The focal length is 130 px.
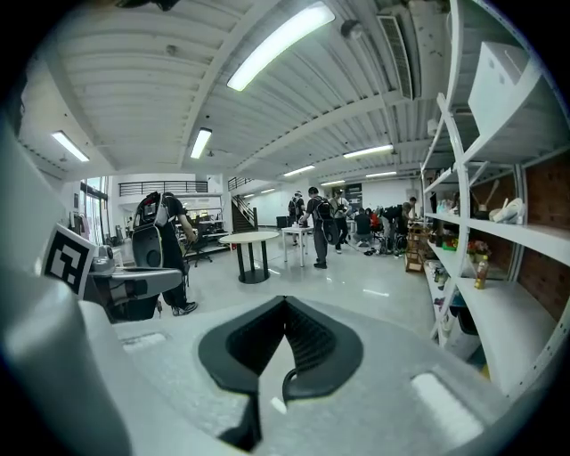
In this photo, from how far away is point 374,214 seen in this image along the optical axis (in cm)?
411.5

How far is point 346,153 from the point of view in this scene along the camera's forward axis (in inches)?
117.30

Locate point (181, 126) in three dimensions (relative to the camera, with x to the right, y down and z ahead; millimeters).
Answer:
(-1939, -1913, 1742)

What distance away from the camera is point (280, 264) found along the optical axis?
280.4cm

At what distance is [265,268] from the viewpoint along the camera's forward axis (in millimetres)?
2213

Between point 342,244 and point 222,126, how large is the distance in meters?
4.384

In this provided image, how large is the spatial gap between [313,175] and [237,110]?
3.629 m

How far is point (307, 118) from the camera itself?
2.131 metres

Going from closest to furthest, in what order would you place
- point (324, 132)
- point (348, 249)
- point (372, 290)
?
point (372, 290) < point (324, 132) < point (348, 249)

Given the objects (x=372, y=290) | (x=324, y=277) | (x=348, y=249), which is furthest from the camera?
(x=348, y=249)

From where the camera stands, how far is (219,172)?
13.286 feet

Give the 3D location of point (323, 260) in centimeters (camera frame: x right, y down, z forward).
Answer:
(71.4, 57.7, 247.8)

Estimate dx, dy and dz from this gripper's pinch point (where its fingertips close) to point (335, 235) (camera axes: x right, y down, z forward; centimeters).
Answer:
(88.0, 4.2, 220.6)

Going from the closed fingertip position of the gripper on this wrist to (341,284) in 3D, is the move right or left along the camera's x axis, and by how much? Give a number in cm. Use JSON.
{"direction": "right", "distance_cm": 82.5}

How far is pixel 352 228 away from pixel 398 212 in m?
1.732

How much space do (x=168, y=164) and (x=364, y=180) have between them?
262.71 inches

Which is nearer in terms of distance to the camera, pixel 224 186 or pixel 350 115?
pixel 350 115

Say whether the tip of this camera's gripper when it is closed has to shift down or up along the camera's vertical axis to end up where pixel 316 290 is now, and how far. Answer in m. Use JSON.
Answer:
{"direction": "down", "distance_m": 0.787}

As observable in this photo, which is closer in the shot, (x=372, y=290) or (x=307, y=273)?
(x=372, y=290)

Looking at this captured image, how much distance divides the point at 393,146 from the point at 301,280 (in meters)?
3.419

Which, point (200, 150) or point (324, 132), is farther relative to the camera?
point (324, 132)

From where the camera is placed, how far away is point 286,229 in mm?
2838

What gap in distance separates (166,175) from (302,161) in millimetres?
6734

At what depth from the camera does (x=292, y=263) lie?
112.74 inches

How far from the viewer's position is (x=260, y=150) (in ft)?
10.833

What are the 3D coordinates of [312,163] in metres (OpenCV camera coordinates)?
(0.930, -2.397, 4.491)

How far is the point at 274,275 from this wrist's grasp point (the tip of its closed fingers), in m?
2.339
